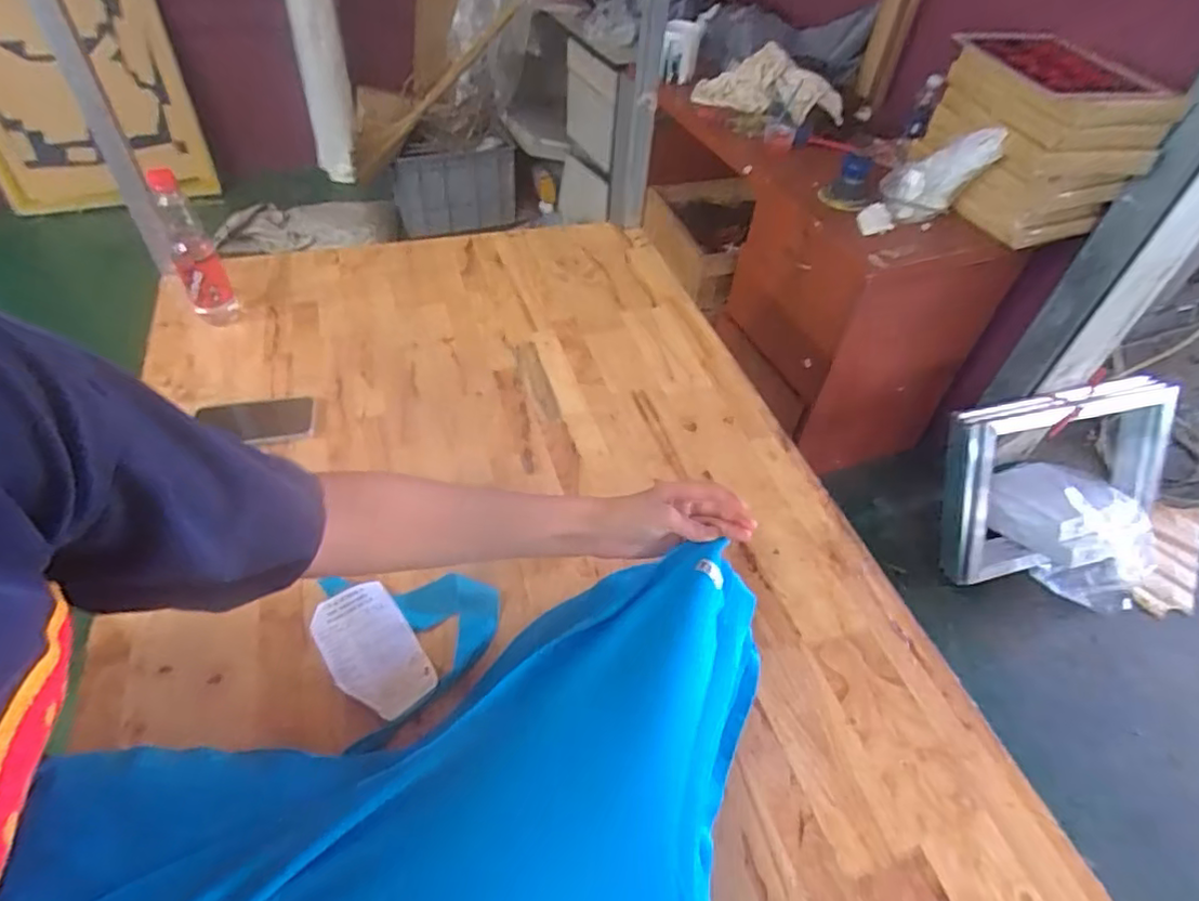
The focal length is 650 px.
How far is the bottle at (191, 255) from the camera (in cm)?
86.8
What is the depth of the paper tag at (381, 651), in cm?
61.6
